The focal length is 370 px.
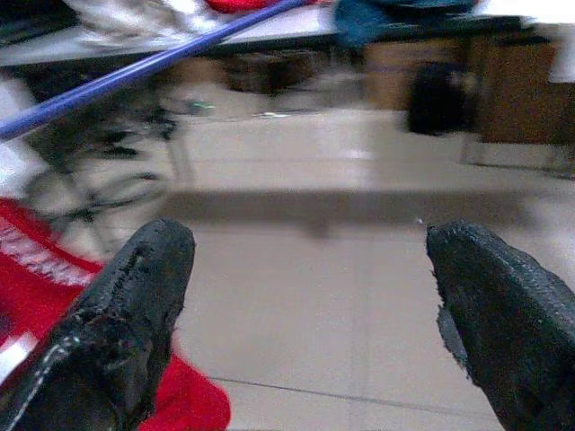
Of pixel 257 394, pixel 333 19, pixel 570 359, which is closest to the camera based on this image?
pixel 570 359

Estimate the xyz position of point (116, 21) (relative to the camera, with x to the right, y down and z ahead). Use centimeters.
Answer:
(-37.3, -41.4, 78.4)

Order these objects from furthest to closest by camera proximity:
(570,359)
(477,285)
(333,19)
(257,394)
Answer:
1. (257,394)
2. (333,19)
3. (477,285)
4. (570,359)

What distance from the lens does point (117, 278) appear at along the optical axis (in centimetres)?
6.7

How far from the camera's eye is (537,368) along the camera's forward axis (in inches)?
2.46

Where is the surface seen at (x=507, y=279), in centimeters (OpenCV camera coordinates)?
(4.3, 1.3, 7.1)

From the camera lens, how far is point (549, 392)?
0.204ft

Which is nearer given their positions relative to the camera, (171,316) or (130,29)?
(171,316)

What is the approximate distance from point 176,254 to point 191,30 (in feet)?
2.739

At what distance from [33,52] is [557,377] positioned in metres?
1.139

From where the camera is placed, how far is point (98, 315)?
0.060 m

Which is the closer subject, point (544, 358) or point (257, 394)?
point (544, 358)

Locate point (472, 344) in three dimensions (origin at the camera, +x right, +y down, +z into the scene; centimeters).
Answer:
(4.1, 2.9, 8.0)

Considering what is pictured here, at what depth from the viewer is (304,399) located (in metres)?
0.821

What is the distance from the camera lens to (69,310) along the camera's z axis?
0.060 meters

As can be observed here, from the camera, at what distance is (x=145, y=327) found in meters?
0.067

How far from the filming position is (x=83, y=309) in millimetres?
60

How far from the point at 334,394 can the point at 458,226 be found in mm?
843

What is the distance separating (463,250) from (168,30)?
892 millimetres

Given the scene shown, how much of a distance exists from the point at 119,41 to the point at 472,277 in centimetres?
89.9

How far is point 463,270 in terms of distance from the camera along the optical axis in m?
0.084

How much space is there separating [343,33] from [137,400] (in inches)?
26.10
